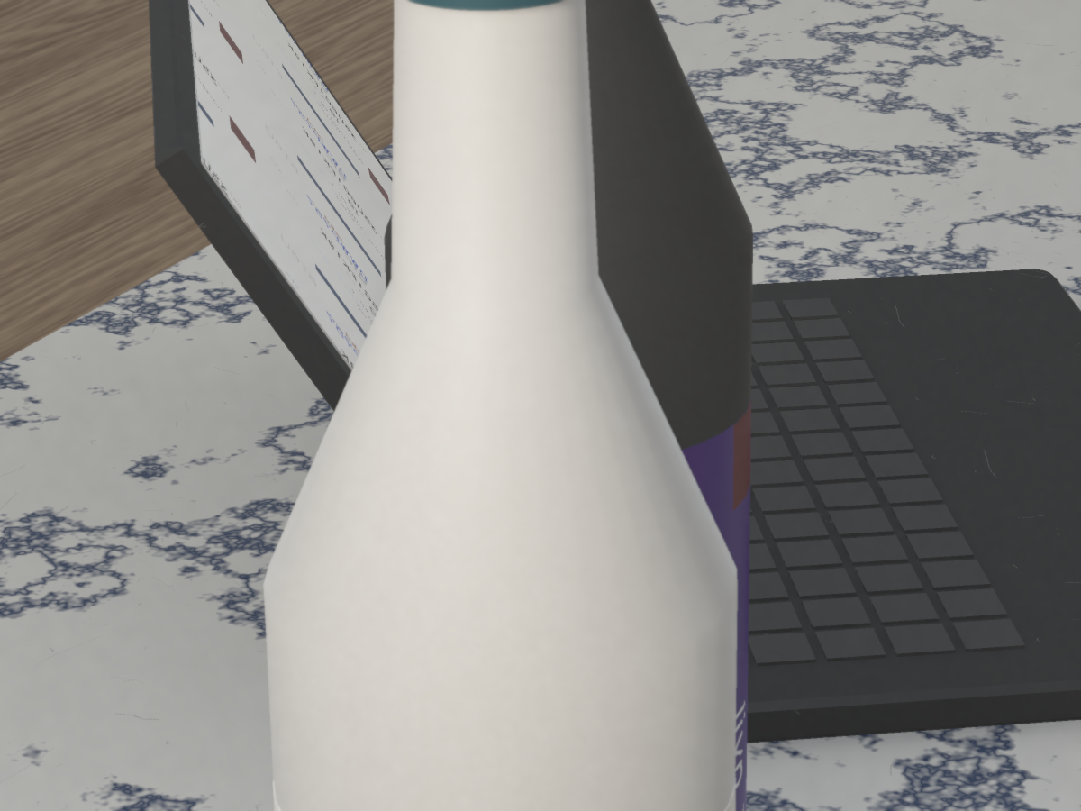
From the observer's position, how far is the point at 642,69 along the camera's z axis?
64.9 cm

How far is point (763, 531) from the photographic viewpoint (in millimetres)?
953

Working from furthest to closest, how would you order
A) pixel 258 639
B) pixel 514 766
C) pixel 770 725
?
pixel 258 639, pixel 770 725, pixel 514 766

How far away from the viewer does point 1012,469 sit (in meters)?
0.99

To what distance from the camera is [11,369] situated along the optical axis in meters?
1.11

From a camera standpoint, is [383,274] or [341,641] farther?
[383,274]

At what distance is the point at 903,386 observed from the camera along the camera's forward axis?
105.3cm

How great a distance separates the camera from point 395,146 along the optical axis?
0.50 meters

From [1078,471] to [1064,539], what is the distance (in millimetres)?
49

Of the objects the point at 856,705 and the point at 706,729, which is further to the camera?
the point at 856,705

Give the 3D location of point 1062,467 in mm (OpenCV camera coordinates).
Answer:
(157, 19, 993)

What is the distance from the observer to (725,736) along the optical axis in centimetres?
52.5

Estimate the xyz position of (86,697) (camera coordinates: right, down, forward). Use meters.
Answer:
(-0.123, 0.079, 0.890)

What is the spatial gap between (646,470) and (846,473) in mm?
489

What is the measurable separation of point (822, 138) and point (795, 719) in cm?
50.6

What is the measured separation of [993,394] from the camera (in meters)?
1.05

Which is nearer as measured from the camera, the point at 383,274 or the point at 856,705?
the point at 856,705

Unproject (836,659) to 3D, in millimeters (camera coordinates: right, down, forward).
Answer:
(79, 68, 877)

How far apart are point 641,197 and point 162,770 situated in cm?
27.2

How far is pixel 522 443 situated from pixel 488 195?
38 mm

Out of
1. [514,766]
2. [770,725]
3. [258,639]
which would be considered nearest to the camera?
[514,766]

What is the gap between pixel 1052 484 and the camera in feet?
3.22

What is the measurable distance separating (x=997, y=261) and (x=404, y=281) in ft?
2.35
